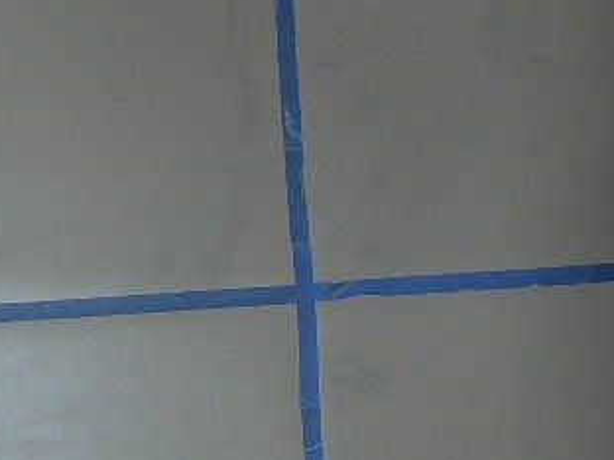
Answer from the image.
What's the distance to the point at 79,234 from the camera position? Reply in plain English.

Along the camera's viewing axis, the point at 79,234 is 487 millimetres out.

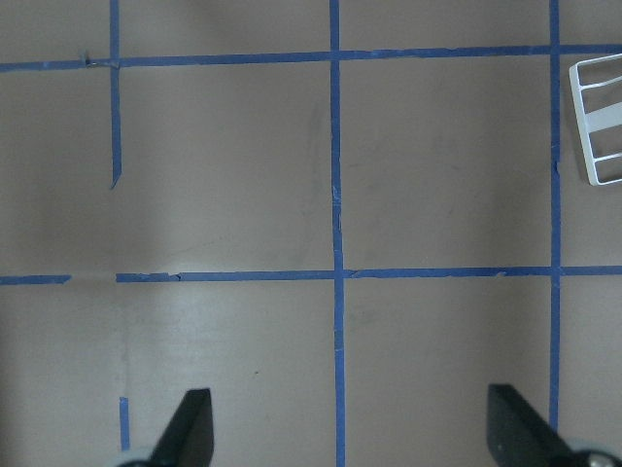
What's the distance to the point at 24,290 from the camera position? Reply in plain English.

Along the camera's viewing axis, the point at 24,290 is 514 millimetres out.

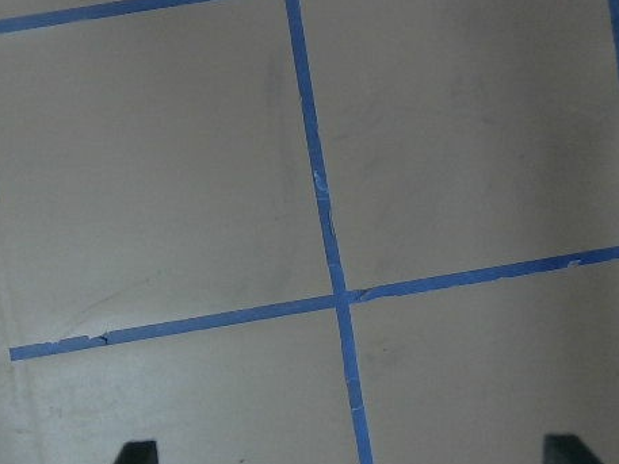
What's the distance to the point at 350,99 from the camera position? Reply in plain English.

Along the camera's viewing axis, the point at 350,99 is 466 millimetres out.

